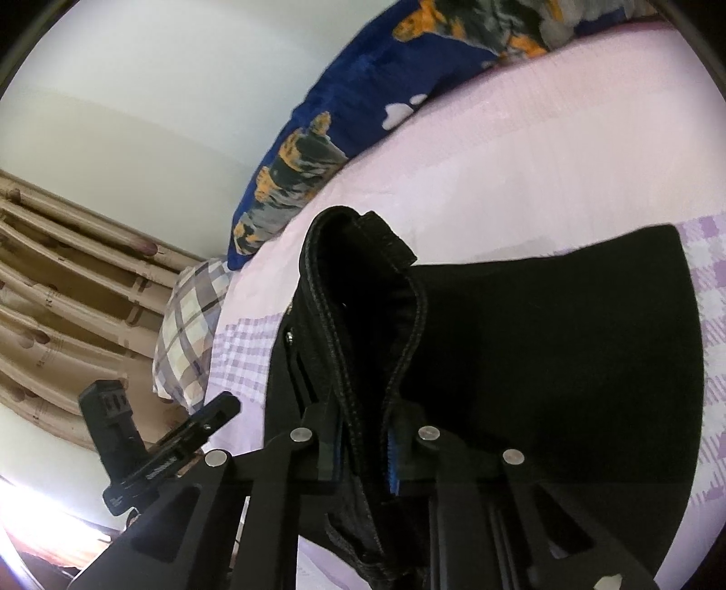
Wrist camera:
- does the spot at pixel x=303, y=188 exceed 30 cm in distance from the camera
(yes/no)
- yes
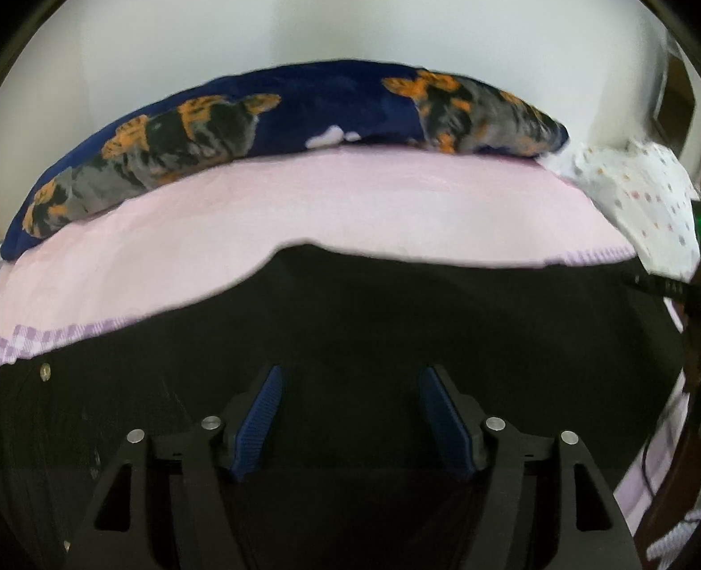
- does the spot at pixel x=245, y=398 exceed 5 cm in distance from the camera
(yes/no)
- yes
